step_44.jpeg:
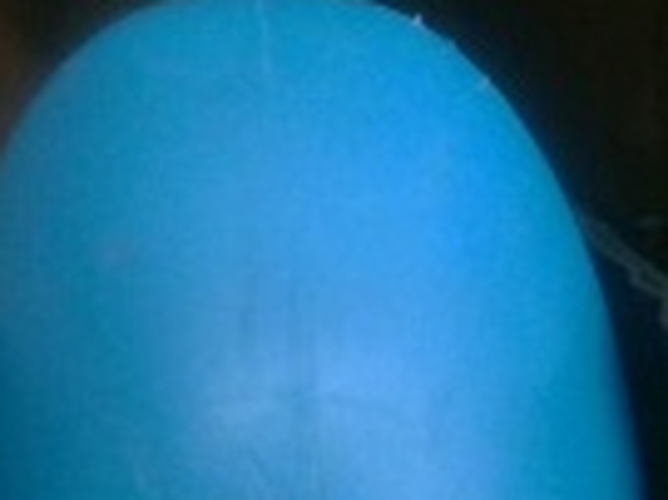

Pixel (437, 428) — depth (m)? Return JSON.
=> {"estimate_m": 0.075}
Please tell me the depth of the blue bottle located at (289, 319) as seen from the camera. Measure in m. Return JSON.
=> {"estimate_m": 0.075}
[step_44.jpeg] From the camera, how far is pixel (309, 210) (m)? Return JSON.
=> {"estimate_m": 0.078}
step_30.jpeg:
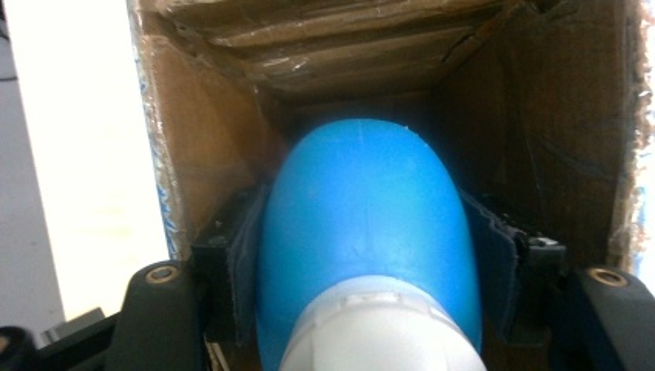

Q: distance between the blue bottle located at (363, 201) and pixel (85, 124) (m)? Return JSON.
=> {"estimate_m": 0.280}
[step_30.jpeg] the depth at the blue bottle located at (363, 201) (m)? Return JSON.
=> {"estimate_m": 0.077}
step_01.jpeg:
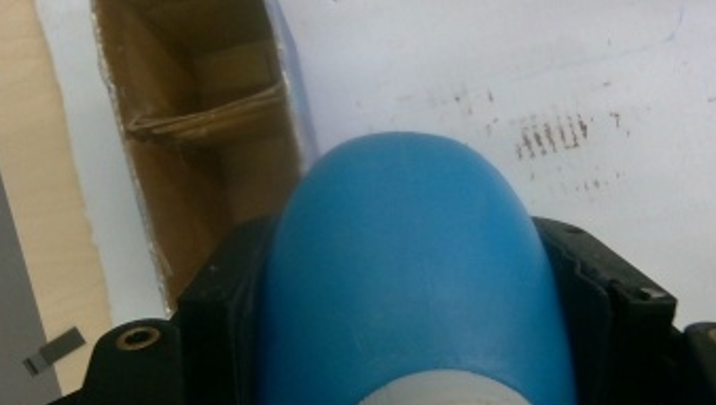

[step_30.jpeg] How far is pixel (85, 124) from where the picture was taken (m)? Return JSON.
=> {"estimate_m": 0.264}
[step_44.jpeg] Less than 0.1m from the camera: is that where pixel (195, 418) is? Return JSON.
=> {"estimate": true}
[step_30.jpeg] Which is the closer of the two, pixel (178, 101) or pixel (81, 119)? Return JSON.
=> {"estimate": "pixel (178, 101)"}
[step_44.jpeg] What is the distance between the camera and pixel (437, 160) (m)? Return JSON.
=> {"estimate_m": 0.084}
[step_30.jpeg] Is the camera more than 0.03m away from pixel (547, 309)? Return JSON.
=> {"estimate": true}
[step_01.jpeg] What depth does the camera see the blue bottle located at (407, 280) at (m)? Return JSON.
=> {"estimate_m": 0.072}
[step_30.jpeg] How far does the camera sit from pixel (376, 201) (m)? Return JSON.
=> {"estimate_m": 0.077}
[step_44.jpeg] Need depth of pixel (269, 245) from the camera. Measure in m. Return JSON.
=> {"estimate_m": 0.077}
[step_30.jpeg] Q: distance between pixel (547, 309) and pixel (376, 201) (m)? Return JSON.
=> {"estimate_m": 0.044}
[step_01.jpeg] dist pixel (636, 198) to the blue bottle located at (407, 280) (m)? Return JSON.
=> {"estimate_m": 0.458}
